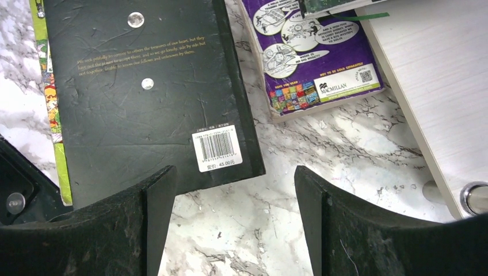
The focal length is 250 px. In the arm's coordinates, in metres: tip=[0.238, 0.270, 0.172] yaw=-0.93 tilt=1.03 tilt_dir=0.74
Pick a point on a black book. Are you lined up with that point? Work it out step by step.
Black book: pixel (155, 110)
Where the gripper would land, going straight down: (246, 171)
Offset right in the picture ≈ -0.073 m
Offset up in the picture ≈ 0.049 m
Picture right, in the arm's axes = (cos(yaw), sin(yaw)) = (cos(-0.93), sin(-0.93)) = (0.598, -0.802)
Picture up, in the arm's axes = (-sin(yaw), cos(yaw)) = (0.802, 0.598)
Move = offset right · picture right + offset up · picture up = -0.073 · (0.598, -0.802) + 0.049 · (0.802, 0.598) = (-0.004, 0.088) m
Target = tip + move = (0.238, 0.270) + (-0.004, 0.088) = (0.234, 0.358) m
Length of the move = √((-0.004)² + 0.088²) = 0.088 m
Lined up (within 0.02 m)? 0.088 ≥ 0.02, so no
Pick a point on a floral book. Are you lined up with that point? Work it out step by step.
Floral book: pixel (51, 108)
Where the gripper would land, going straight down: (246, 171)
Offset right in the picture ≈ -0.164 m
Offset up in the picture ≈ 0.054 m
Picture right, in the arm's axes = (cos(yaw), sin(yaw)) = (cos(-0.93), sin(-0.93)) = (0.598, -0.802)
Picture up, in the arm's axes = (-sin(yaw), cos(yaw)) = (0.802, 0.598)
Move = offset right · picture right + offset up · picture up = -0.164 · (0.598, -0.802) + 0.054 · (0.802, 0.598) = (-0.055, 0.164) m
Target = tip + move = (0.238, 0.270) + (-0.055, 0.164) = (0.183, 0.434) m
Length of the move = √((-0.055)² + 0.164²) = 0.173 m
Lined up (within 0.02 m)? 0.173 ≥ 0.02, so no
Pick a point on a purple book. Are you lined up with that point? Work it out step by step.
Purple book: pixel (314, 54)
Where the gripper would land, going straight down: (246, 171)
Offset right in the picture ≈ 0.068 m
Offset up in the picture ≈ 0.134 m
Picture right, in the arm's axes = (cos(yaw), sin(yaw)) = (cos(-0.93), sin(-0.93)) = (0.598, -0.802)
Picture up, in the arm's axes = (-sin(yaw), cos(yaw)) = (0.802, 0.598)
Move = offset right · picture right + offset up · picture up = 0.068 · (0.598, -0.802) + 0.134 · (0.802, 0.598) = (0.148, 0.026) m
Target = tip + move = (0.238, 0.270) + (0.148, 0.026) = (0.386, 0.296) m
Length of the move = √(0.148² + 0.026²) = 0.150 m
Lined up (within 0.02 m)? 0.150 ≥ 0.02, so no
